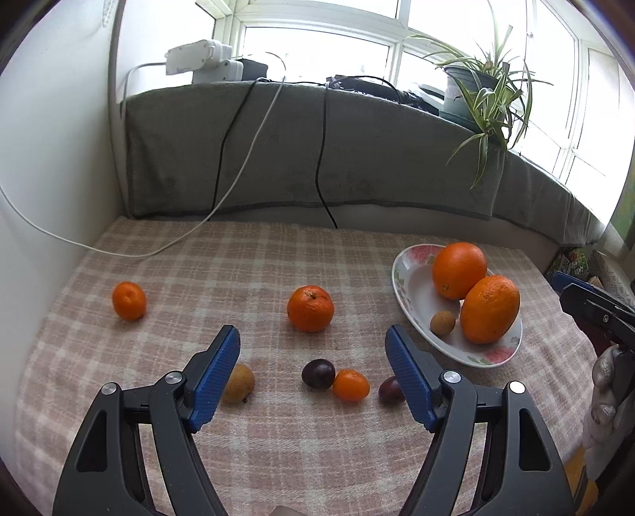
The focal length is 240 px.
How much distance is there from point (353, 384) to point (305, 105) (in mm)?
317

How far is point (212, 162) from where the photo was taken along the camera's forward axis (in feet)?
1.007

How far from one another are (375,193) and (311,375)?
0.295 meters

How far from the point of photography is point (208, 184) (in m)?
0.326

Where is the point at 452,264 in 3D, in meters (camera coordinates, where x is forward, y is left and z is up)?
(0.231, -0.148, 0.000)

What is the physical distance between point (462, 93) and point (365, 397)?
320 mm

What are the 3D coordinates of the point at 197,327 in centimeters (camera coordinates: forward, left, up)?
(19.8, 10.5, -5.7)

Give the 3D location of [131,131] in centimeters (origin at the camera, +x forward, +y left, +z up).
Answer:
(25.1, 27.4, 20.0)

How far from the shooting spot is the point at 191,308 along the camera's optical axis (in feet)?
0.697

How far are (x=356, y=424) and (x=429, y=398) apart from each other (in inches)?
4.49

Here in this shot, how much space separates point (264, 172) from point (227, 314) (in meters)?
0.210

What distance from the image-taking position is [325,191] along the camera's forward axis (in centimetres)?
35.2

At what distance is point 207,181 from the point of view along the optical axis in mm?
323

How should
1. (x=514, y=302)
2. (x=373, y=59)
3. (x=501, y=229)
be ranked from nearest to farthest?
(x=514, y=302) → (x=501, y=229) → (x=373, y=59)

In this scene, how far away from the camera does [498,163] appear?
319 millimetres

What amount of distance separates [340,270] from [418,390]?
0.714 ft

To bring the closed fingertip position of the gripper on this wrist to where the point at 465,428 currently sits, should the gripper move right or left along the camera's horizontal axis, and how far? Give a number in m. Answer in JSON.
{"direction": "right", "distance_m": 0.043}

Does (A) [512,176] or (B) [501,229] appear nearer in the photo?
(A) [512,176]

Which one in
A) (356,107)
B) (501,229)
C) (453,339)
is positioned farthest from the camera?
(501,229)

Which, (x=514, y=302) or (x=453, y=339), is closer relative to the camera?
(x=514, y=302)

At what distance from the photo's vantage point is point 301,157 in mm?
318

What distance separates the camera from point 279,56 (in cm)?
76.2

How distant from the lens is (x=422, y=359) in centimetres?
8.3

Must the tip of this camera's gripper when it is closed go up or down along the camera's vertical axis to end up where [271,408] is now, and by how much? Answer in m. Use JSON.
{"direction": "down", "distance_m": 0.071}

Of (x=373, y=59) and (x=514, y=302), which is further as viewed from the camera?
(x=373, y=59)

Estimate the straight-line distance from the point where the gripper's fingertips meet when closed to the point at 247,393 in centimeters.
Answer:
7.8

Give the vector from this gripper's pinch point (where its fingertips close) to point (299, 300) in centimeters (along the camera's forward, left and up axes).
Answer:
(7.2, 1.2, 0.5)
